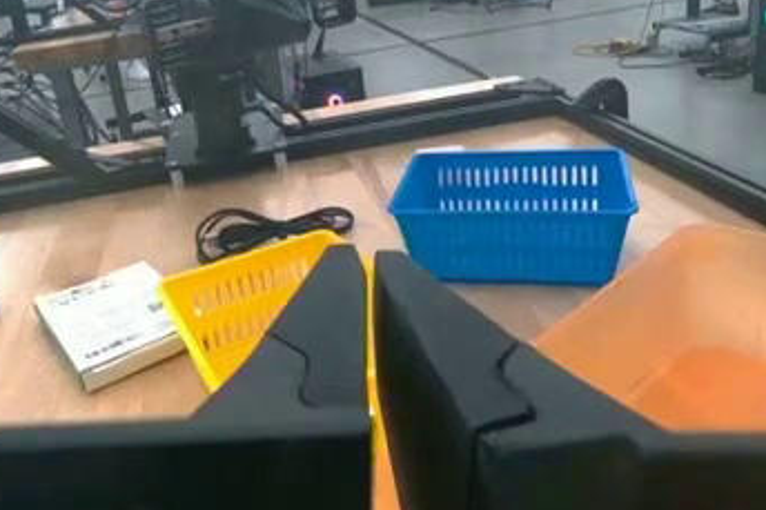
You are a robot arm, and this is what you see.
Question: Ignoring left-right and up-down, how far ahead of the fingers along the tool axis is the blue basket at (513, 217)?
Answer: Looks like 31.3 cm.

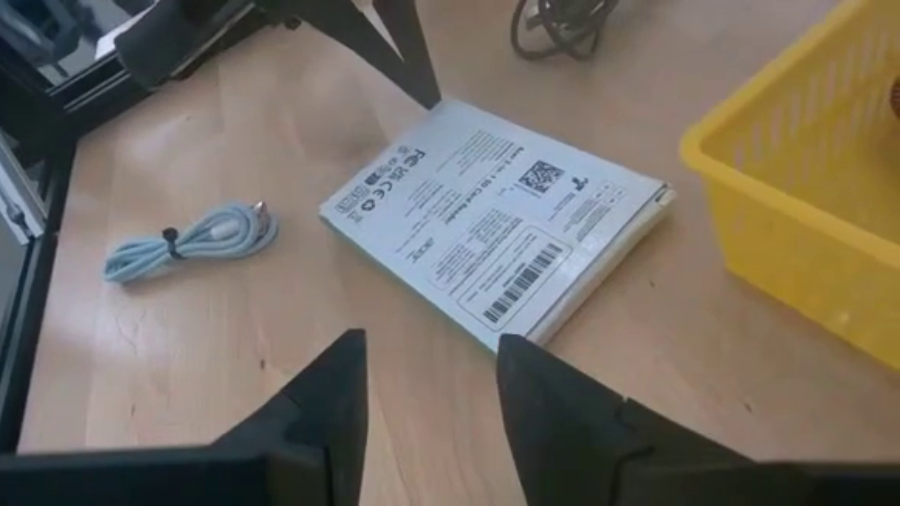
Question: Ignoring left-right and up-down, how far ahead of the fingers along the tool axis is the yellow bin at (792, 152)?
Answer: Looks like 5.4 cm.

